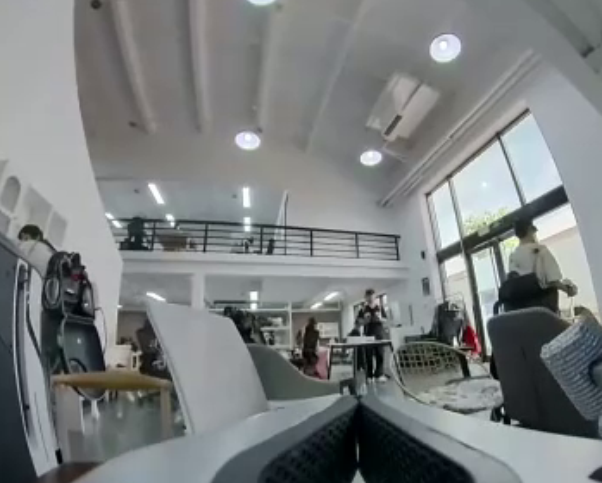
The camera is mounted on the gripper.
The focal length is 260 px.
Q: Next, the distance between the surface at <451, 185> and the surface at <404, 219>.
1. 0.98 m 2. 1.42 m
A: 2
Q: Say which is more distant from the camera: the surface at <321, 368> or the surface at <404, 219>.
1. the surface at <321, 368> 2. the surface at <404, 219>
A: 2
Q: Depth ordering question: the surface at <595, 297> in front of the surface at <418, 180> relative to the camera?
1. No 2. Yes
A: 2
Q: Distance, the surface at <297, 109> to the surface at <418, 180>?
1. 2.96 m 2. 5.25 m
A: 1
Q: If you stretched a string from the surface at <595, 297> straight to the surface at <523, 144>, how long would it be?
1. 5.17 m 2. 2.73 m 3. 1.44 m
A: 2
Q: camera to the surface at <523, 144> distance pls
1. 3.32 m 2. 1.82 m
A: 1
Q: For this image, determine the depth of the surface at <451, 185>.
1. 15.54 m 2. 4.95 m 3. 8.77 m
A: 2
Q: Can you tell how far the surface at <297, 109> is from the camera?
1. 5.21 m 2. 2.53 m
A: 1
